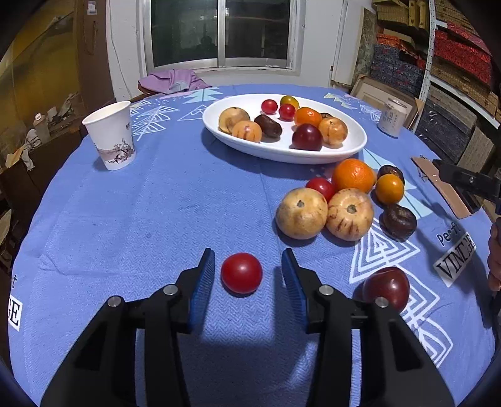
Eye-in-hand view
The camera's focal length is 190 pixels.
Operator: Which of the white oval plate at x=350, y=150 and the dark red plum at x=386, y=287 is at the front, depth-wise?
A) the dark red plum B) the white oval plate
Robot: A
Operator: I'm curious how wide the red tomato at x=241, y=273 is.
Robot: 2.7 centimeters
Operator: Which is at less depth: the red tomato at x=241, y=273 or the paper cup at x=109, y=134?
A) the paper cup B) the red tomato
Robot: B
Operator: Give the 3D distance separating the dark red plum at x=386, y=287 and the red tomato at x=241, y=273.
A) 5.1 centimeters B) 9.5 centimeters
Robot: B
